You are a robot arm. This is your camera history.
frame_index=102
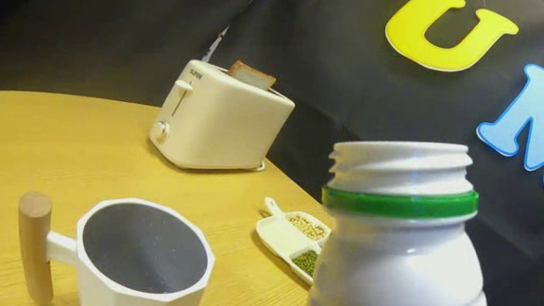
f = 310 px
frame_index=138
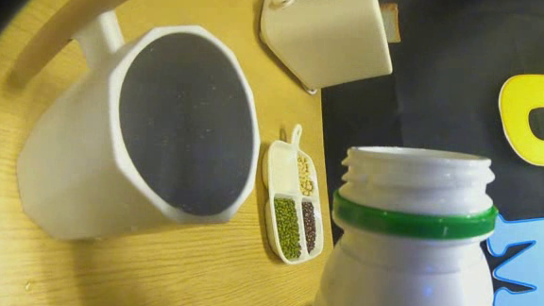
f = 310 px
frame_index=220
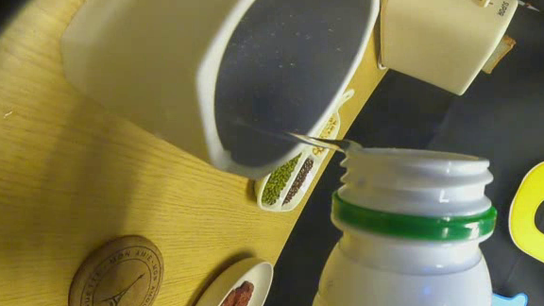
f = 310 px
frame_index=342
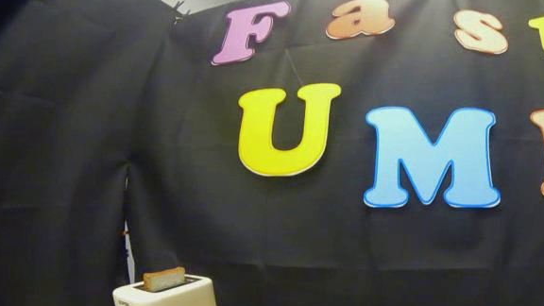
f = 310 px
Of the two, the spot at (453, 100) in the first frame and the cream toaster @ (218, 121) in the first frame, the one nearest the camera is the cream toaster @ (218, 121) in the first frame.
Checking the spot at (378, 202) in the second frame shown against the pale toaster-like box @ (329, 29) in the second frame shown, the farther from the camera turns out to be the pale toaster-like box @ (329, 29) in the second frame shown.
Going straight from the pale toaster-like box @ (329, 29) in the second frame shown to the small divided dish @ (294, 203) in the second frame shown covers 25.8cm.
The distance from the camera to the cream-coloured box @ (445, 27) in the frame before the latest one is 31.3cm.
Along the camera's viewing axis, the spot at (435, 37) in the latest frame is 77.7cm out.
